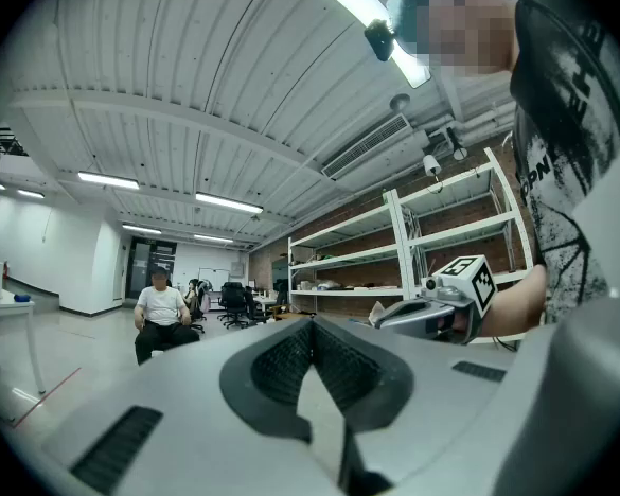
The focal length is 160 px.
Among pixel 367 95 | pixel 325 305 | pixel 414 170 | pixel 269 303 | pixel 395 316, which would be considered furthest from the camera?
pixel 269 303

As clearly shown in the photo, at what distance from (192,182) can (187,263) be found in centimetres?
363.9

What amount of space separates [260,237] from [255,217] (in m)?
2.388

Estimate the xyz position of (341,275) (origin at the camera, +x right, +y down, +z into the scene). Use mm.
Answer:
(543, 467, 2689)

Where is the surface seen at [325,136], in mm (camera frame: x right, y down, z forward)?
(202, -1423, 1754)

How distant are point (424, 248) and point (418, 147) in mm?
1196

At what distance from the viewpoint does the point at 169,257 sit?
14.940 ft

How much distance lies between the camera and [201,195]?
86.94 inches

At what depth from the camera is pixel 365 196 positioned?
248.7cm

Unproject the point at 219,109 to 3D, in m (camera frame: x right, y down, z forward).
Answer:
(-0.989, -1.494, 1.242)

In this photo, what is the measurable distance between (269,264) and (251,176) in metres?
3.138

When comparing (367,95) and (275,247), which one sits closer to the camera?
(367,95)

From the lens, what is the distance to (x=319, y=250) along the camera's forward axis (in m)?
3.181

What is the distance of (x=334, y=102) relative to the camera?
1.292 m

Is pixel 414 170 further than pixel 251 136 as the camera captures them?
Yes

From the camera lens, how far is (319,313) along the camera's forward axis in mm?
2985

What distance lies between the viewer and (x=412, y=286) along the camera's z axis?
3.980 feet

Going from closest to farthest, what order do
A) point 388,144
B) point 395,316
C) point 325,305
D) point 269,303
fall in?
point 395,316, point 388,144, point 325,305, point 269,303

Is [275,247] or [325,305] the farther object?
[275,247]

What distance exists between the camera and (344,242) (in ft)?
8.823

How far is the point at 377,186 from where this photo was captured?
2.160 metres

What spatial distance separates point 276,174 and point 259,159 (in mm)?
421

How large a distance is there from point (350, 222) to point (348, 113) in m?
1.280
